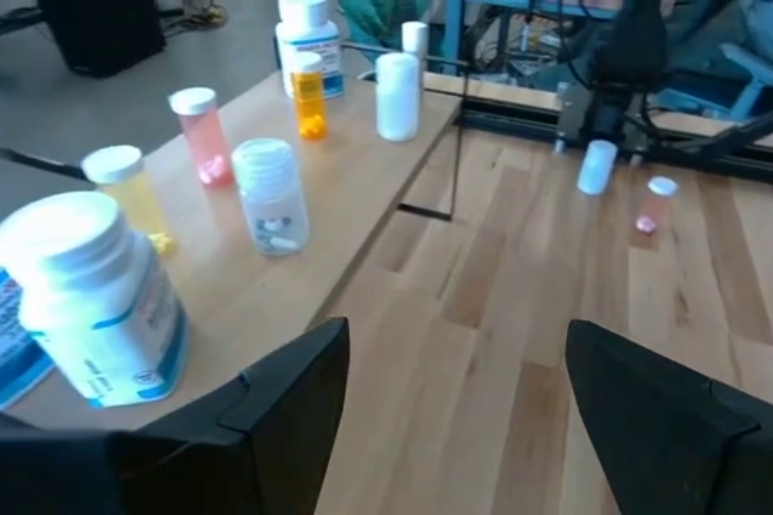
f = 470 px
Starting a slow upward pan at the bottom of the picture, which would a viewer see before the other: the white cap at (112, 163) or the white bottle at (102, 315)?
A: the white bottle B: the white cap
Answer: A
Pushed sideways the long way to the frame's border, which border does the white cap at (112, 163) hit, left or right?
A: left B: right
Answer: B
Moving sideways, through which edge could the white cap at (112, 163) leave the frame only after the longer trip: right or left?
A: left B: right
Answer: B
From the camera's view, if the gripper moved a little rightward, would the space between it and the white bottle at (102, 315) get larger or smaller?
A: larger B: smaller
Answer: A
After a vertical cut through the gripper's center, which piece, right or left, should I keep to get rid of the white bottle at (102, 315)?
A: left B: right
Answer: B
